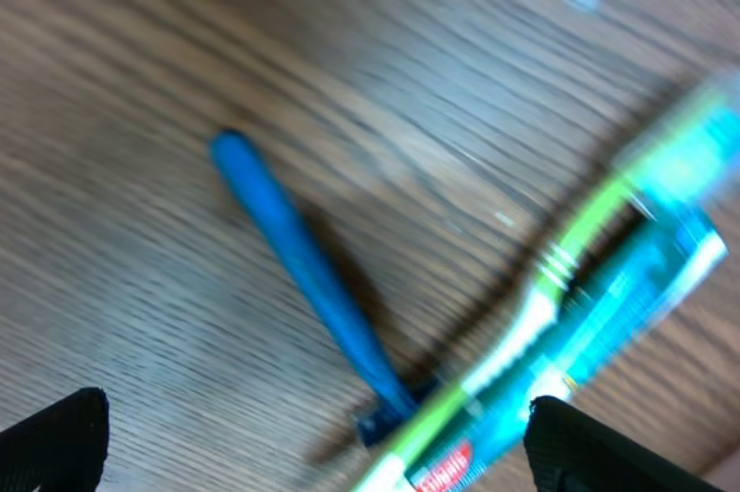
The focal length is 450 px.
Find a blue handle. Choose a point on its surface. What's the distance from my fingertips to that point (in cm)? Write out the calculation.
Where the fingertips would meet: at (317, 411), depth ~ 9.5 cm
Blue handle: at (256, 188), depth ~ 12.2 cm
Ahead = object depth - fingertip depth = 12.2 - 9.5 = 2.7 cm
Right of the fingertips ~ -1.7 cm
Down from the fingertips ~ -5.1 cm
Distance = sqrt(ahead**2 + right**2 + down**2) = sqrt(2.7**2 + (-1.7)**2 + (-5.1)**2) = 6.0 cm
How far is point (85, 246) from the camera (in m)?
0.14
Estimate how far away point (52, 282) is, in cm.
14.2
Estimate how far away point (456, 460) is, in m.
0.15
